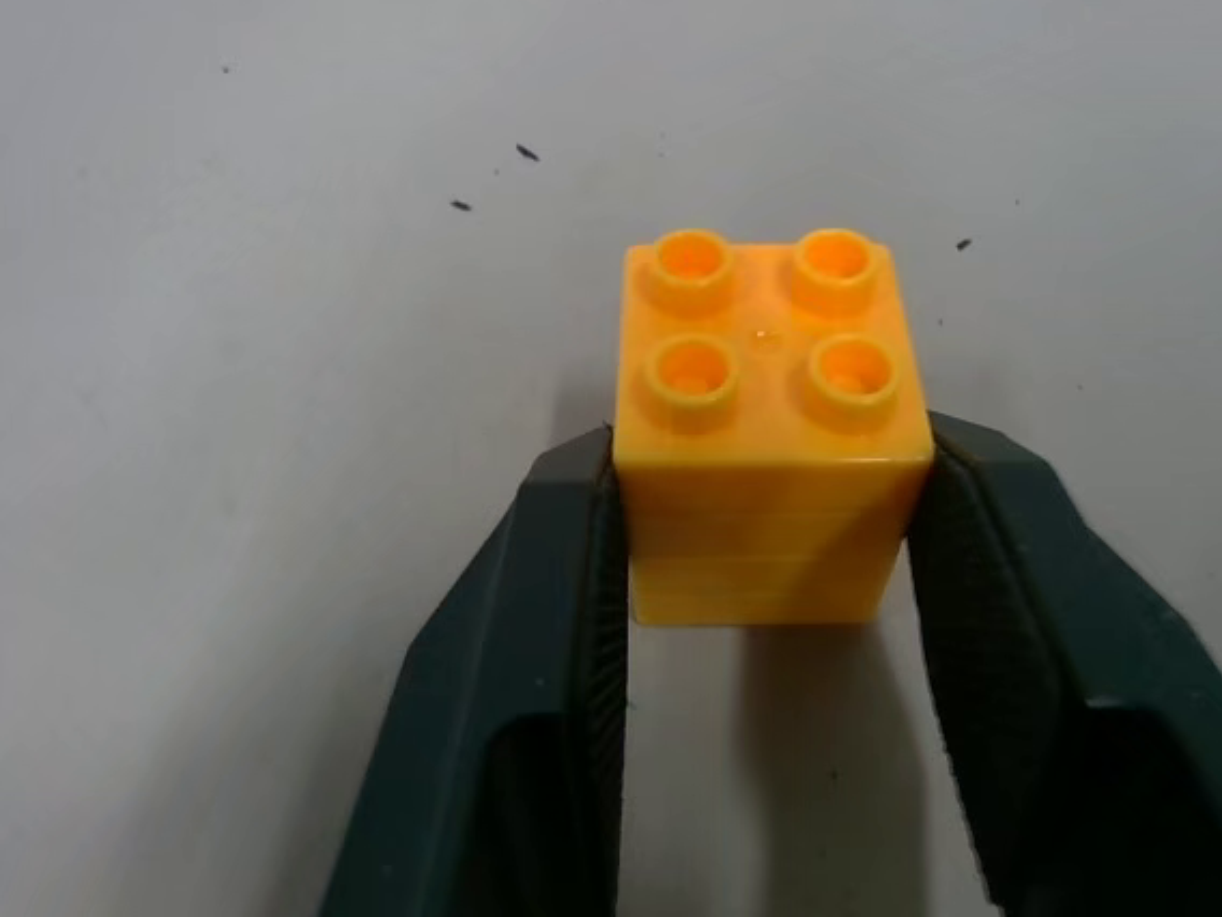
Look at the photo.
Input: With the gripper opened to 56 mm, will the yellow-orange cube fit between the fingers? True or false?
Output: true
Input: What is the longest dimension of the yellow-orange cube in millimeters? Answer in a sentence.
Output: The span of the yellow-orange cube along its longest direction is 45 mm.
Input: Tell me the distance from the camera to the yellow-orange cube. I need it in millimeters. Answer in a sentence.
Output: In camera coordinates, the yellow-orange cube has a depth of 85 mm.
